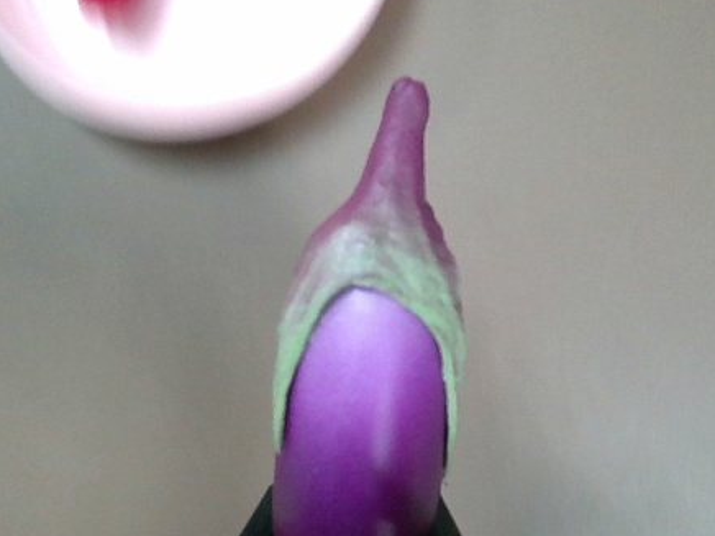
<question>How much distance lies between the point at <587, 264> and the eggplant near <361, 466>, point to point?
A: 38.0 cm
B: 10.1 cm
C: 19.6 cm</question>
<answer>C</answer>
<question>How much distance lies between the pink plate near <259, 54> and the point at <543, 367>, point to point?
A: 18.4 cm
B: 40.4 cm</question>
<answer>A</answer>
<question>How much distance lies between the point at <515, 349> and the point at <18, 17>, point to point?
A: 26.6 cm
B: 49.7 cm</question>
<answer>A</answer>
